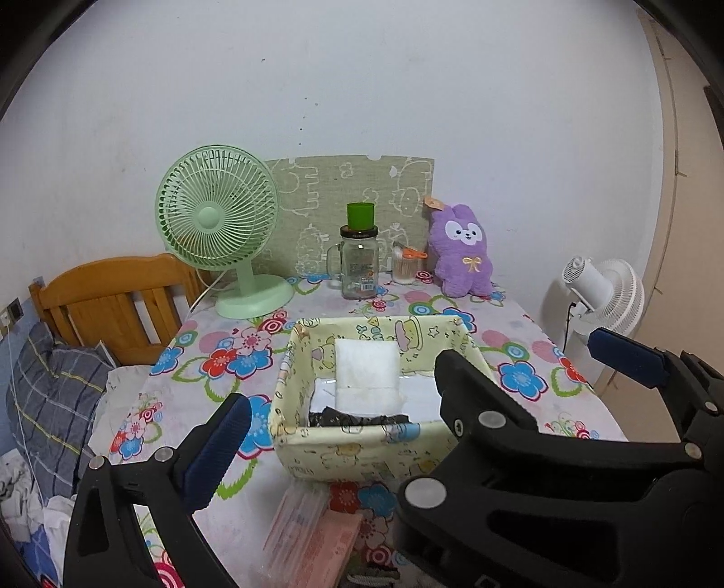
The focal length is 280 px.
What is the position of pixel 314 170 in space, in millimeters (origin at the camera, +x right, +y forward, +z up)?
(-112, 547, 322)

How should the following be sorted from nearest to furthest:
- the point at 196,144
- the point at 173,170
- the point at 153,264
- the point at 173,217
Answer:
the point at 173,170, the point at 173,217, the point at 196,144, the point at 153,264

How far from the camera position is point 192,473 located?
0.209ft

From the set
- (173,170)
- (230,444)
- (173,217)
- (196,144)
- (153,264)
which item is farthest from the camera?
(153,264)

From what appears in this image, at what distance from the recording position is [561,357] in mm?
393

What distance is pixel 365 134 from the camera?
51.5cm

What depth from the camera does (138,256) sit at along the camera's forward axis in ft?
1.821

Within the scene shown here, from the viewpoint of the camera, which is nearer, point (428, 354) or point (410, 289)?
point (428, 354)

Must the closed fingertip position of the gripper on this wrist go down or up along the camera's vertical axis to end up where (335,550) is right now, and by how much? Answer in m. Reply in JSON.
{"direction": "down", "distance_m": 0.162}

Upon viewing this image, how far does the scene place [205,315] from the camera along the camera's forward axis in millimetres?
515

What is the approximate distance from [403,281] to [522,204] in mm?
408

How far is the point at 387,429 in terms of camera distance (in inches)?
7.61

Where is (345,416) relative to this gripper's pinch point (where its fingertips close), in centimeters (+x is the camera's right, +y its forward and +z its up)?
(-1.9, 13.7, -6.6)

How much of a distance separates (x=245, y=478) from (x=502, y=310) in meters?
0.531

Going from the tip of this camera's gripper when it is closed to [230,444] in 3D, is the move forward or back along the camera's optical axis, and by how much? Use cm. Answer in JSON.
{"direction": "back", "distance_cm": 4.2}

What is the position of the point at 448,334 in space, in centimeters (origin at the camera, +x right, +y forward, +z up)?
(10.2, 32.9, -2.3)

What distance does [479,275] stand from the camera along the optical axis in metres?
0.554

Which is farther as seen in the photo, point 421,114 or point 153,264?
point 153,264

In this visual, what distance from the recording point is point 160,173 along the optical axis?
477 millimetres

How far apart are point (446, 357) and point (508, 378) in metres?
0.327

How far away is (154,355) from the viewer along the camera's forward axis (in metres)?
0.690

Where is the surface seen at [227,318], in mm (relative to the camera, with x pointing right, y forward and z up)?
(-271, 505, -3)

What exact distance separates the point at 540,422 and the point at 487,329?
214mm

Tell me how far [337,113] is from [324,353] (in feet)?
1.660

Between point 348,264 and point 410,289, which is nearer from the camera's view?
point 348,264

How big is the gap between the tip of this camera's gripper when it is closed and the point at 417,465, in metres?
0.149

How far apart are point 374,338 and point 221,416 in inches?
9.66
